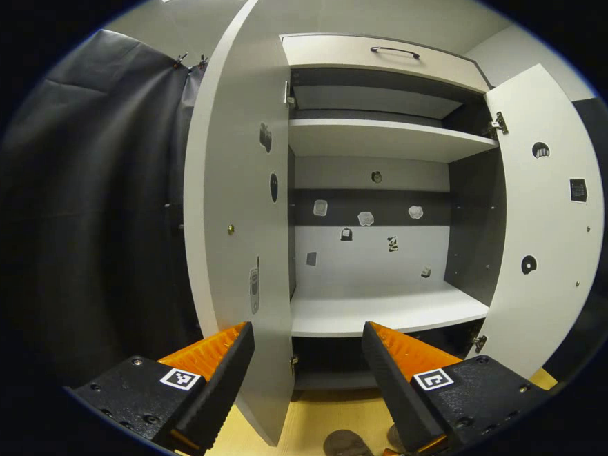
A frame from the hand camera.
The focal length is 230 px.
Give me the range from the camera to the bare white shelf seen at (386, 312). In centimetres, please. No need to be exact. 43
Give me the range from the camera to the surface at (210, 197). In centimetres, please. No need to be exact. 11
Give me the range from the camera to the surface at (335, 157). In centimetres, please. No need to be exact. 62
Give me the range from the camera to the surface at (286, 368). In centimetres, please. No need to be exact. 31
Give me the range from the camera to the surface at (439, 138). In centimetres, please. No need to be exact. 36
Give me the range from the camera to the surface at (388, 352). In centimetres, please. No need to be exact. 10
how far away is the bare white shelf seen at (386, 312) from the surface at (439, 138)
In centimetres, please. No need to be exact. 44
